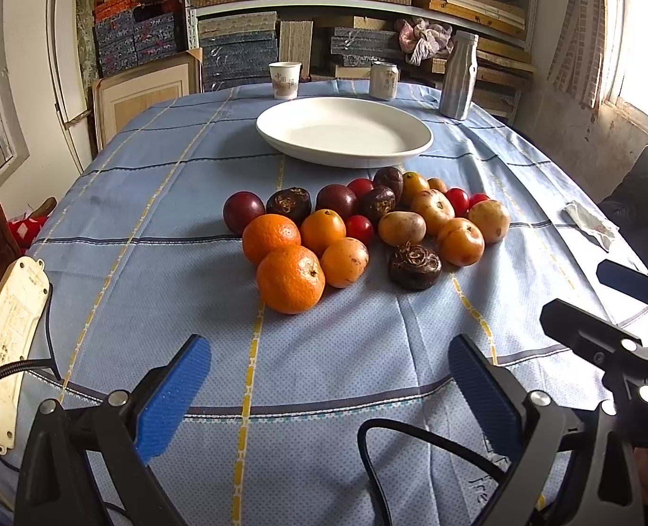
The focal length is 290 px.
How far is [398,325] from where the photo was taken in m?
0.191

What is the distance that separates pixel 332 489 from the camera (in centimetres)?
11.5

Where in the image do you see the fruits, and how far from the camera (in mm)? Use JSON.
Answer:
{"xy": [361, 229], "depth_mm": 242}

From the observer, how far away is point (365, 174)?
0.341m

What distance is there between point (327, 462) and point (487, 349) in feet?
0.387

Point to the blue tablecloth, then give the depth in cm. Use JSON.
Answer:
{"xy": [168, 210], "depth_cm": 28.8}

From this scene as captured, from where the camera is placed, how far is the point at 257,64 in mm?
1180

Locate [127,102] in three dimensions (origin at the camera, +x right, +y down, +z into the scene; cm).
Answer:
(-99.8, -80.4, 104.5)

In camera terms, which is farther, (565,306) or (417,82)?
(417,82)

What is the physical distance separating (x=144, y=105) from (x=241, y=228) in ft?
4.562

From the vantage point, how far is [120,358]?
0.548ft

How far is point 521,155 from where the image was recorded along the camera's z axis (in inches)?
17.02

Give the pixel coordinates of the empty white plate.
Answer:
(286, 137)

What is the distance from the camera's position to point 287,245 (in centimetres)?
19.1

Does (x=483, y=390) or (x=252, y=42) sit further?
(x=252, y=42)

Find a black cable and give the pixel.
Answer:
(375, 480)

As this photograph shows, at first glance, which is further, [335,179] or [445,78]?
[445,78]

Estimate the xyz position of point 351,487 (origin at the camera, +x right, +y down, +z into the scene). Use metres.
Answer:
(0.014, 0.115, 0.116)

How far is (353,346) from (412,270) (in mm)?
73

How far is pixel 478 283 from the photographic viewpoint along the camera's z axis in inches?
8.61

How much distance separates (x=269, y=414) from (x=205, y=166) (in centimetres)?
32.7
